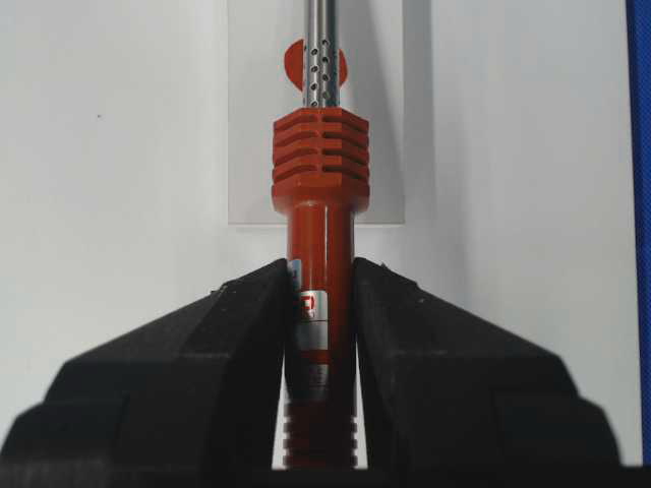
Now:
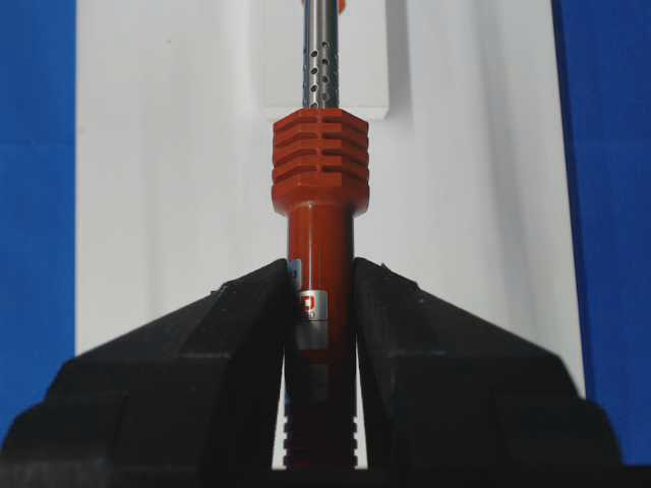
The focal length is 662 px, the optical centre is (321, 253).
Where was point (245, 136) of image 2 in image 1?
[200, 231]
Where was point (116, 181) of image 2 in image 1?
[25, 291]
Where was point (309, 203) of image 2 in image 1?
moved
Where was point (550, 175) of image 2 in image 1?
[608, 286]
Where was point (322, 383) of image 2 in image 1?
moved
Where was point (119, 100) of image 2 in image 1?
[28, 177]
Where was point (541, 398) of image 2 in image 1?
on the gripper
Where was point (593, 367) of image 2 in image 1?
out of view
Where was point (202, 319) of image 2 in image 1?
on the gripper
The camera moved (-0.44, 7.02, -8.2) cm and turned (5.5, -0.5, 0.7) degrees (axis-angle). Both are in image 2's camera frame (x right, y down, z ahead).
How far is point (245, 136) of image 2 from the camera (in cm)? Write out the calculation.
Same point in image 1: (200, 231)
Lens distortion: small
Without the rotation = (200, 231) rotated by (-5.5, 0.5, -0.7) degrees = (206, 296)
Parallax in y = 296 - 136 = 160 px
Pixels from centre = 296 - 253 = 43 px
Depth = (focal length * move down - pixels from centre * move ahead) / parallax = (662 * 7.02 - 43 * (-8.2)) / 160 = (4647.24 - (-352.6)) / 160 = 4999.84 / 160 = 31.2 cm
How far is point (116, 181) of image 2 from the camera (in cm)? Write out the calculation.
Same point in image 1: (25, 291)
Lens distortion: small
Without the rotation = (25, 291) rotated by (-5.5, 0.5, -0.7) degrees = (30, 359)
Parallax in y = 359 - 181 = 178 px
Pixels from centre = 359 - 253 = 106 px
Depth = (focal length * move down - pixels from centre * move ahead) / parallax = (662 * 7.02 - 106 * (-8.2)) / 178 = (4647.24 - (-869.2)) / 178 = 5516.44 / 178 = 31.0 cm
